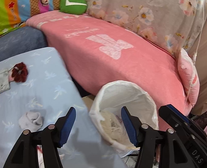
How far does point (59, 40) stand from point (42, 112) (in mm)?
422

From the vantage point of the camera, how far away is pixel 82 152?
181 mm

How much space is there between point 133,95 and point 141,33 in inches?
29.36

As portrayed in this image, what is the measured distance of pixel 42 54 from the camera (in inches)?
14.04

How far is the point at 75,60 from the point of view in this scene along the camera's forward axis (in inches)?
18.47

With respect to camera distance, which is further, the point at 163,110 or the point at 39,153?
the point at 39,153

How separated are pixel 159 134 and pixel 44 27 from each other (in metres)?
0.78

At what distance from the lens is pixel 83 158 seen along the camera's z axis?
0.17 metres

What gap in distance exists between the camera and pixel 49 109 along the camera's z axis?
225 millimetres

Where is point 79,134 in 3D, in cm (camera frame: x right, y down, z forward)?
(-5.9, 13.0, 21.1)

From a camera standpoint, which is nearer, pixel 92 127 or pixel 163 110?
pixel 163 110

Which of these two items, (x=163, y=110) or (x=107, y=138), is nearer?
(x=163, y=110)

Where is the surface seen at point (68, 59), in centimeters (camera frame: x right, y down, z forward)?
(-19.7, -14.0, 49.5)

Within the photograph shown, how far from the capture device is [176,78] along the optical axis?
0.50m

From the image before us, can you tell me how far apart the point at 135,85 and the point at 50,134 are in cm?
34.8

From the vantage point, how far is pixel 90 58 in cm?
41.1

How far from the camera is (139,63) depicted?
1.470 feet
